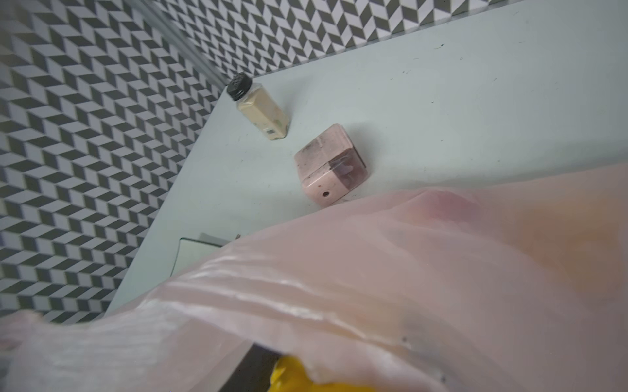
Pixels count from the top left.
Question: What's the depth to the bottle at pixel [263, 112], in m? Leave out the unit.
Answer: 0.357

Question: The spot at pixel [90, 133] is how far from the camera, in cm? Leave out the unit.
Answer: 47.9

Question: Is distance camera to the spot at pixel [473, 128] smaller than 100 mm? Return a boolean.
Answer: False

